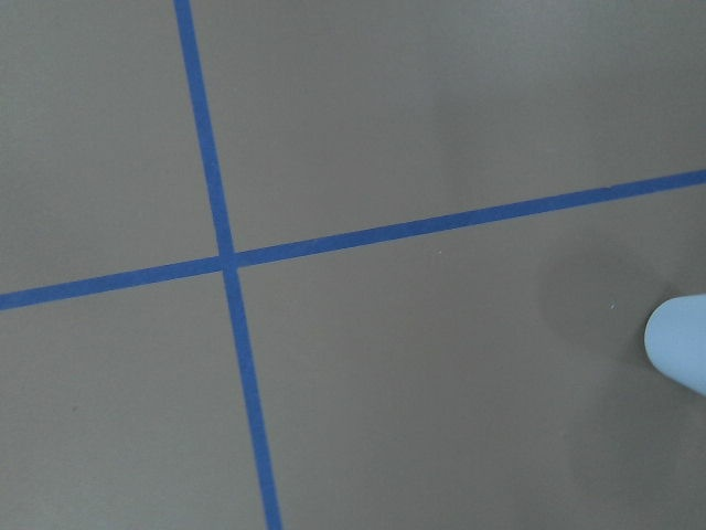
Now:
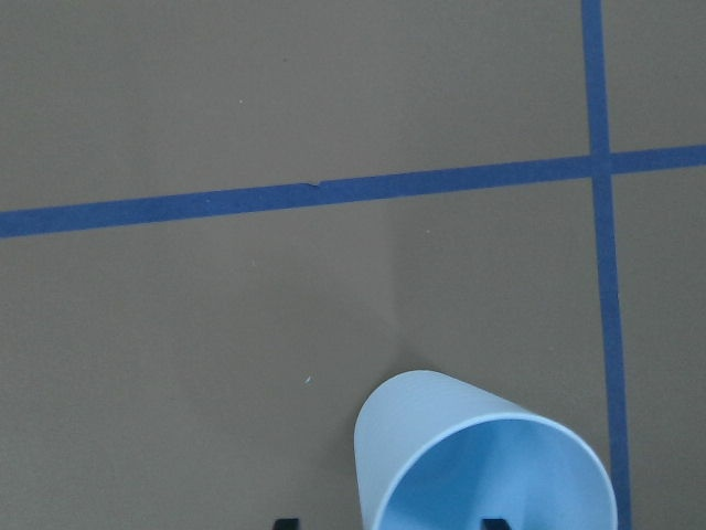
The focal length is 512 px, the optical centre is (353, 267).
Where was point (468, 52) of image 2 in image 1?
[687, 101]
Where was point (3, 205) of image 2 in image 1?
[441, 214]
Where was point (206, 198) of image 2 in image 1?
[548, 200]
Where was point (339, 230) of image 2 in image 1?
[623, 213]
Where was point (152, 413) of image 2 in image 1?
[526, 331]
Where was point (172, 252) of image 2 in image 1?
[531, 234]
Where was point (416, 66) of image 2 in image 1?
[658, 112]
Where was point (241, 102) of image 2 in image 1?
[562, 143]
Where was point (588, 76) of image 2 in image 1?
out of view
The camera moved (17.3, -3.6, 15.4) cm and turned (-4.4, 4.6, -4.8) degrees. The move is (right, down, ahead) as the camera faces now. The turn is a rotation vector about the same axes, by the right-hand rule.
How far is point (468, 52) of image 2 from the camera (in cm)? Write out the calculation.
Match in image 1: (687, 101)
Lens distortion: small
Corrected for the turn = (687, 101) rotated by (4.4, -4.6, 4.8) degrees = (652, 92)
Disparity in x = 652 - 468 = 184 px
Pixels from centre = 652 - 353 = 299 px
Depth = (focal length * move right - pixels from centre * move ahead) / disparity = (512 * 17.3 - 299 * 15.4) / 184 = (8857.6 - 4604.6) / 184 = 4253 / 184 = 23.1 cm
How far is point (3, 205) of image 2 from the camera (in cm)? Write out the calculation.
Match in image 1: (441, 214)
Lens distortion: small
Corrected for the turn = (441, 214) rotated by (4.4, -4.6, 4.8) degrees = (406, 181)
Disparity in x = 406 - 3 = 403 px
Pixels from centre = 406 - 353 = 53 px
Depth = (focal length * move right - pixels from centre * move ahead) / disparity = (512 * 17.3 - 53 * 15.4) / 403 = (8857.6 - 816.2) / 403 = 8041.4 / 403 = 20.0 cm
